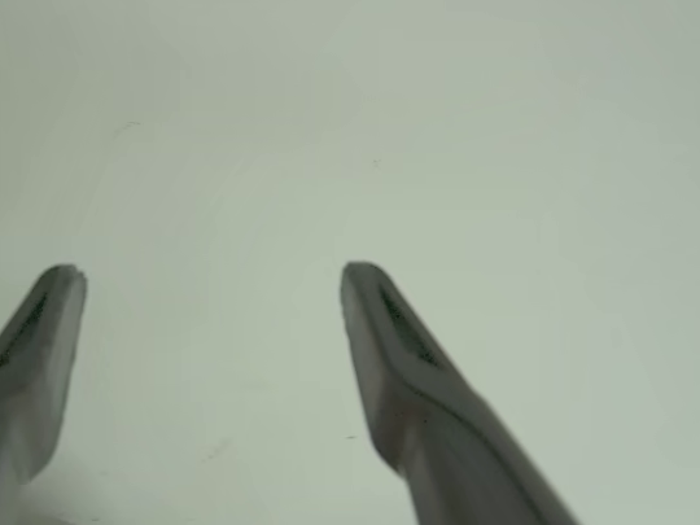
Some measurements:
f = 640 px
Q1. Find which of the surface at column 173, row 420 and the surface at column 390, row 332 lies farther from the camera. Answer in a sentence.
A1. The surface at column 173, row 420 is more distant.

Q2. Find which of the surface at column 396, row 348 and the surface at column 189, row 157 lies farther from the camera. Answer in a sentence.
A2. The surface at column 189, row 157 is more distant.

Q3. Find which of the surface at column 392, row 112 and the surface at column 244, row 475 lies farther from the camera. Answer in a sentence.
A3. The surface at column 244, row 475 is more distant.

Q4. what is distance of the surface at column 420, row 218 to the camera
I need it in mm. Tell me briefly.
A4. Roughly 672 millimeters.

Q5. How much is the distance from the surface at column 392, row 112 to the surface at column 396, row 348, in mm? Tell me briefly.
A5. Best guess: 544 millimeters.

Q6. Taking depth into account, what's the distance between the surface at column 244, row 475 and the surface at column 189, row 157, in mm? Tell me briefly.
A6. Straight line: 439 millimeters.

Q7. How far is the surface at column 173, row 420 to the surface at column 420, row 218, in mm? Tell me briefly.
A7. 383 millimeters

